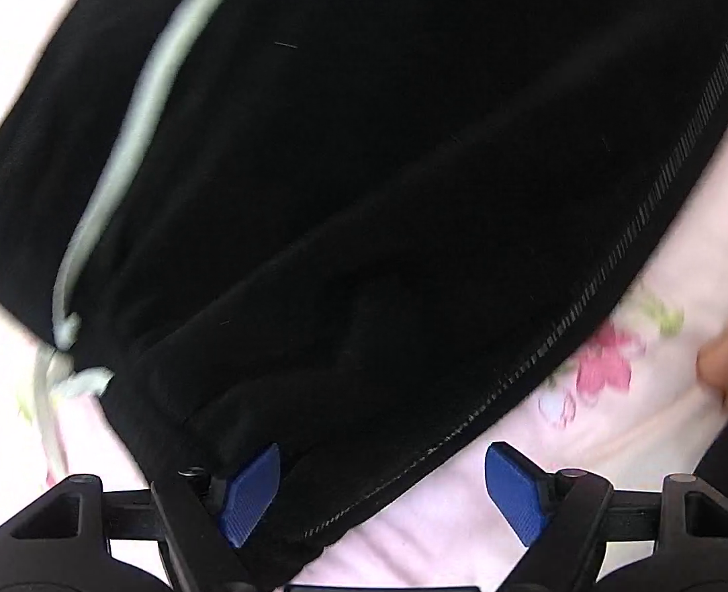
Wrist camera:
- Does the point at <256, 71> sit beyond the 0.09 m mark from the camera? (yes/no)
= Yes
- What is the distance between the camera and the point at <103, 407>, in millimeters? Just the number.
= 239
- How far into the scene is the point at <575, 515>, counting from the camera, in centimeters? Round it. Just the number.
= 8
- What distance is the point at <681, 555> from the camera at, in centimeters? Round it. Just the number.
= 6
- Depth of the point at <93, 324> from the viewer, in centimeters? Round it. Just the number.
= 24
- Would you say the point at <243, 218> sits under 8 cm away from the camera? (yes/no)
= No
